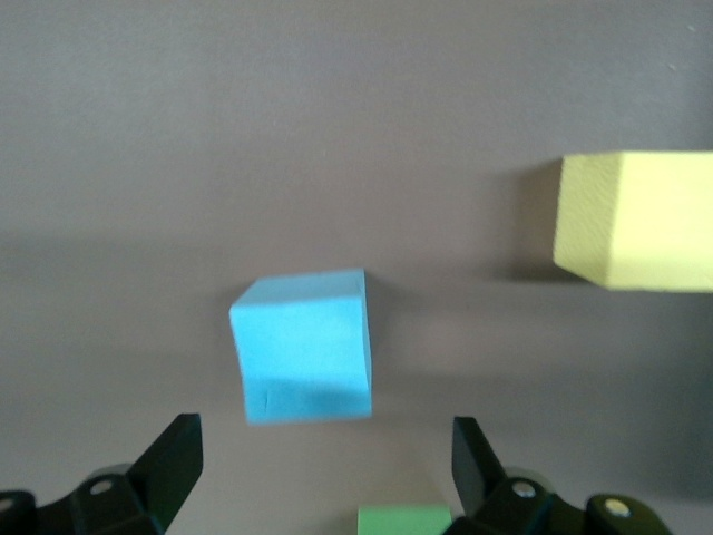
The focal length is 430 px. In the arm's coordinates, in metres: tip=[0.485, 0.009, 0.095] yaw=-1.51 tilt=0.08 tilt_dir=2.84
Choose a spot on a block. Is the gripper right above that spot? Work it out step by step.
Block: at (304, 346)
Going straight down, the gripper lands at: (337, 385)
Offset right in the image ~ -0.014 m
Offset up in the image ~ 0.019 m
Image right, in the arm's axes = (cos(yaw), sin(yaw)) = (cos(-1.51), sin(-1.51)) = (0.061, -0.998)
Image up, in the arm's axes = (-sin(yaw), cos(yaw)) = (0.998, 0.061)
Move = offset right * image right + offset up * image up = -0.014 * (0.061, -0.998) + 0.019 * (0.998, 0.061) = (0.018, 0.015) m
New position = tip + move = (0.485, 0.009) + (0.018, 0.015) = (0.503, 0.024) m
Length of the move = sqrt(0.018**2 + 0.015**2) = 0.023 m
Lined up (within 0.02 m)? 0.023 >= 0.02, so no
